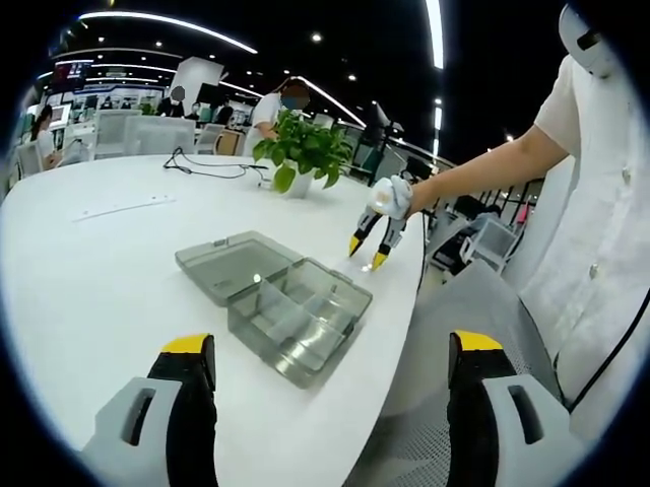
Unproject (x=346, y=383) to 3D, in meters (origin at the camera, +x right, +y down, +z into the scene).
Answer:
(0.020, 0.156, 0.199)

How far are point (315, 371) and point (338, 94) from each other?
5.77 metres

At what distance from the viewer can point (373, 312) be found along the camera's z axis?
1.081 ft

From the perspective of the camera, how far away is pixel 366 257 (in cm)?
51.5

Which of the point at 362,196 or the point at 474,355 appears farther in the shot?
the point at 362,196

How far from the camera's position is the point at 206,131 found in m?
2.15

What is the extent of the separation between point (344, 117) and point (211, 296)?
606.9 centimetres

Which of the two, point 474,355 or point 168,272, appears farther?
point 168,272

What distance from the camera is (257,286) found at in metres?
0.24

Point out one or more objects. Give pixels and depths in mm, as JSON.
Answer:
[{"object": "box", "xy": [300, 316], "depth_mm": 215}]

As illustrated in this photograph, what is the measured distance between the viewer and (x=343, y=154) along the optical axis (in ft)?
2.29

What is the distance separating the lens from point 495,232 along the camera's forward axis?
1.68m

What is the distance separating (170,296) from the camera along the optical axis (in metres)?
0.20

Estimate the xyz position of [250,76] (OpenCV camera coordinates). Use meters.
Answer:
(-2.074, -4.370, 4.100)

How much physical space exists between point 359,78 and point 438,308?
4874mm

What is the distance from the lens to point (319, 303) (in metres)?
0.31

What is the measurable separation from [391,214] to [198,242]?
1.127 feet

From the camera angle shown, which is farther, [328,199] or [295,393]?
[328,199]
